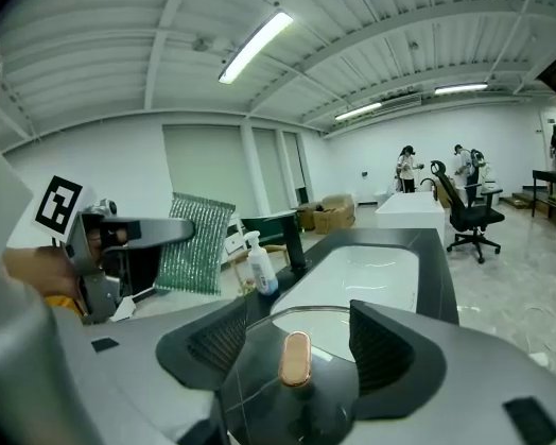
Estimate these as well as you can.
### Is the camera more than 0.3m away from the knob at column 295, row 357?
no

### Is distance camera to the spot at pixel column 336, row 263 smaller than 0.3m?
no

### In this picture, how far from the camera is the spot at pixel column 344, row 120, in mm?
4179mm

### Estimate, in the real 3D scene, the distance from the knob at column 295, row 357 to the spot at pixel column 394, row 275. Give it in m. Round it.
0.37m

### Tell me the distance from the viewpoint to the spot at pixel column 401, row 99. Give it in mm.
2608mm

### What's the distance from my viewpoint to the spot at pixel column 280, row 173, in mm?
3994mm

